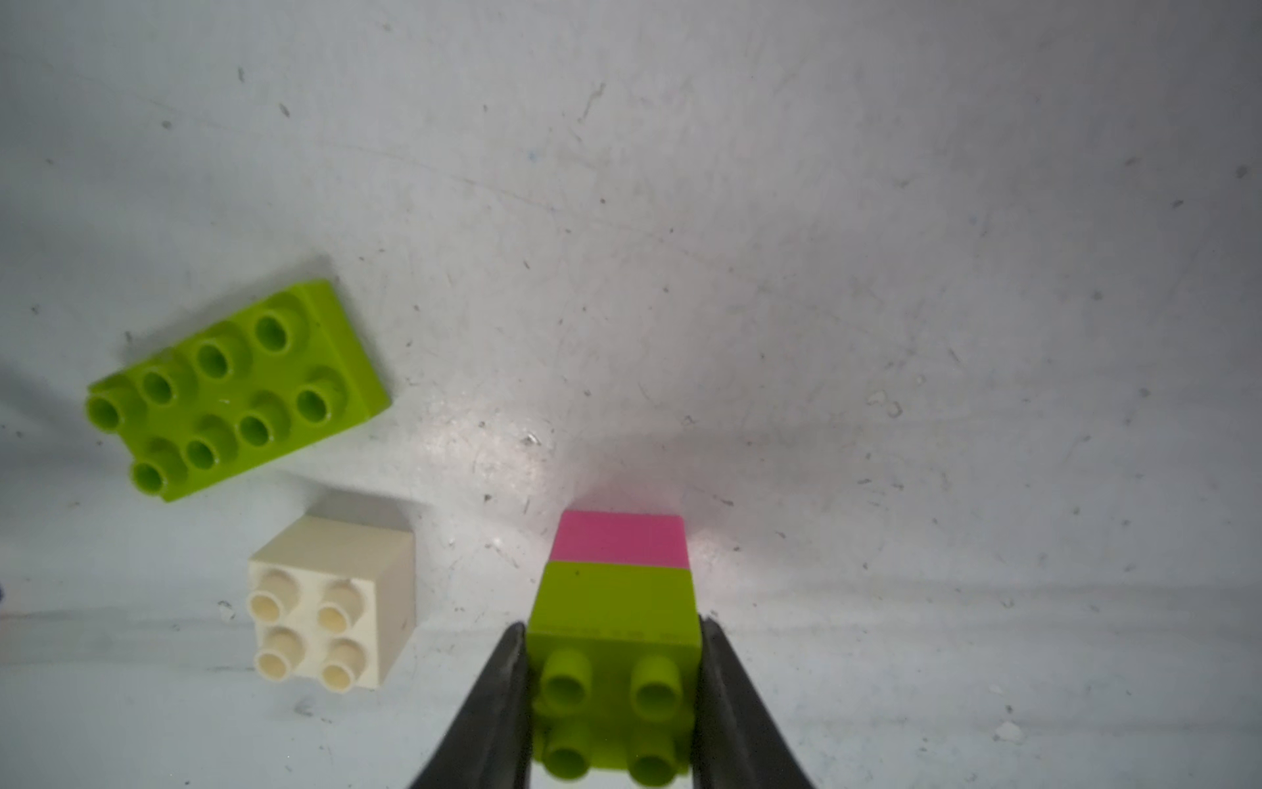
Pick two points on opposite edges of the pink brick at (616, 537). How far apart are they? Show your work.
Real size ≈ 3.0 cm
Edges: (556, 534), (686, 542)
Size in pixels = sqrt((686 - 556)^2 + (542 - 534)^2) = 130 px
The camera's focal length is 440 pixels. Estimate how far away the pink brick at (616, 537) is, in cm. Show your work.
Depth = focal length * real size / size in pixels = 440 * 3.0 / 130 = 10.2 cm
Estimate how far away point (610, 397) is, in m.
0.105
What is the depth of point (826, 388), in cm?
10.2
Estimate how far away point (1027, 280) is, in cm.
9.4
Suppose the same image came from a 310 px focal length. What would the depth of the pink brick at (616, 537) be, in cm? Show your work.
Depth = focal length * real size / size in pixels = 310 * 3.0 / 130 = 7.2 cm
